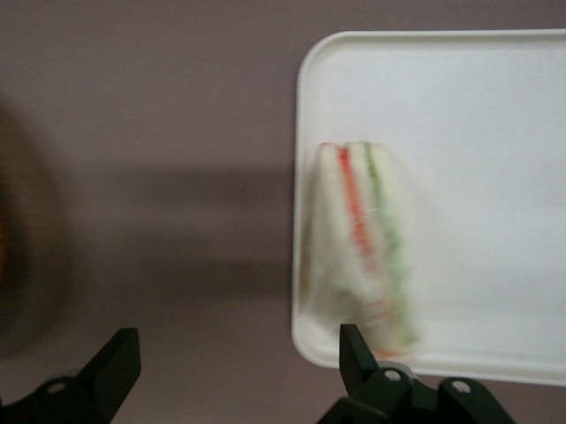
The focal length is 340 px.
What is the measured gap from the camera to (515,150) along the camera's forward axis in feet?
0.824

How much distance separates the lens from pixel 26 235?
313 millimetres

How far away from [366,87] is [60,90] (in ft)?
0.804

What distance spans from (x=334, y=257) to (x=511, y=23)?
0.679 feet

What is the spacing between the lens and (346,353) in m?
0.135

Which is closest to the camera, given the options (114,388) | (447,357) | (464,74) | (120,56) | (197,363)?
(114,388)

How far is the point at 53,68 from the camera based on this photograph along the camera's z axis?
0.275 metres

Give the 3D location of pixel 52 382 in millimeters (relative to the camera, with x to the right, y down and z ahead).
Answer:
(-68, 49, 100)

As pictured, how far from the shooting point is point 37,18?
0.267 metres

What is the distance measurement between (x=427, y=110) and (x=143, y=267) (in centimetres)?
27.0

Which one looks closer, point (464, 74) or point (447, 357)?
point (464, 74)

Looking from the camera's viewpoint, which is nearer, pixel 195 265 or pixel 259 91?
pixel 259 91

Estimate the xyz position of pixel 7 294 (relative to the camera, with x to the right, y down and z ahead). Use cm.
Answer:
(-27.0, 7.6, 33.1)

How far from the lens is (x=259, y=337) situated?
1.034ft

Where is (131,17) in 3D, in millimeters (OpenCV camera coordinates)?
(-117, -152, 259)

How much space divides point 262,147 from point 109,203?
0.144 m

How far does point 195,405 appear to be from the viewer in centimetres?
34.2

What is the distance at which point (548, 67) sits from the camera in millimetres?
236

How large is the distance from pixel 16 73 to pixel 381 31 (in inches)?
11.44

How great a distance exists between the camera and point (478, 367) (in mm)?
290

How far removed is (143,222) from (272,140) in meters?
0.134

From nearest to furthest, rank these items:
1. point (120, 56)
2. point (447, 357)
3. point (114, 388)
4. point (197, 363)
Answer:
point (114, 388) → point (120, 56) → point (447, 357) → point (197, 363)

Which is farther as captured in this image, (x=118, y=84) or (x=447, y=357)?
(x=447, y=357)
